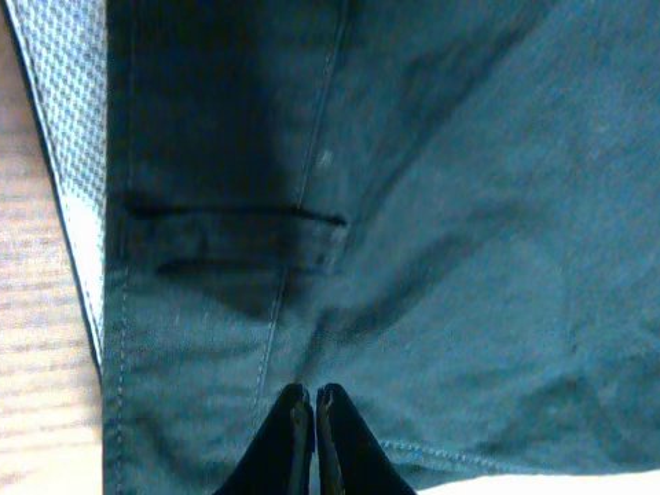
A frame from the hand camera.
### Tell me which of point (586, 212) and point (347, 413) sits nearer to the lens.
Point (347, 413)

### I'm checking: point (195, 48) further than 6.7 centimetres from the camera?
Yes

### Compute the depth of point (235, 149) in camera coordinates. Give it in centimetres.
Roughly 10.4 centimetres

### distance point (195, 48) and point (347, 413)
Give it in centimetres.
Roughly 7.7 centimetres

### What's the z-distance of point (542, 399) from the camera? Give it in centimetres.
Roughly 17.7 centimetres

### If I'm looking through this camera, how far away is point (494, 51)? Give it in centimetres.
Roughly 11.0 centimetres

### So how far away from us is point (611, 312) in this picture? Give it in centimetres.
Roughly 16.8 centimetres

